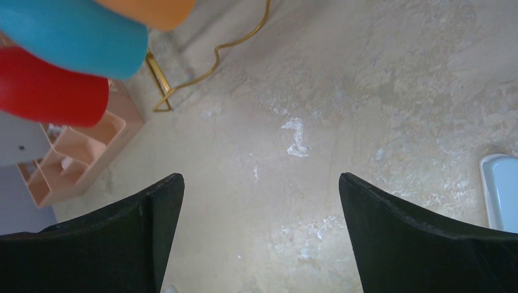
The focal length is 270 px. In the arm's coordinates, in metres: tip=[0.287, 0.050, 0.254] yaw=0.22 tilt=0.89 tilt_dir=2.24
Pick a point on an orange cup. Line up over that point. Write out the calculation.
Orange cup: at (160, 13)
Going straight down, the gripper lands at: (346, 143)
Error right in the picture ≈ -0.125 m
Error up in the picture ≈ 0.125 m
Picture right, in the arm's axes = (cos(yaw), sin(yaw)) = (cos(0.22), sin(0.22)) = (0.976, 0.218)
Picture up, in the arm's axes = (-sin(yaw), cos(yaw)) = (-0.218, 0.976)
Move = error right × picture right + error up × picture up = -0.125 × (0.976, 0.218) + 0.125 × (-0.218, 0.976) = (-0.149, 0.095) m
Target = tip + move = (0.287, 0.050) + (-0.149, 0.095) = (0.138, 0.145) m
Distance to move = √((-0.149)² + 0.095²) = 0.177 m
Lined up already (within 0.02 m)? 0.177 ≥ 0.02, so no
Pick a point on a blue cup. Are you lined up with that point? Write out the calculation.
Blue cup: at (85, 39)
Going straight down, the gripper lands at: (346, 143)
Error right in the picture ≈ -0.177 m
Error up in the picture ≈ 0.101 m
Picture right, in the arm's axes = (cos(yaw), sin(yaw)) = (cos(0.22), sin(0.22)) = (0.976, 0.218)
Picture up, in the arm's axes = (-sin(yaw), cos(yaw)) = (-0.218, 0.976)
Move = error right × picture right + error up × picture up = -0.177 × (0.976, 0.218) + 0.101 × (-0.218, 0.976) = (-0.195, 0.060) m
Target = tip + move = (0.287, 0.050) + (-0.195, 0.060) = (0.092, 0.110) m
Distance to move = √((-0.195)² + 0.060²) = 0.204 m
Lined up (within 0.02 m)? 0.204 ≥ 0.02, so no
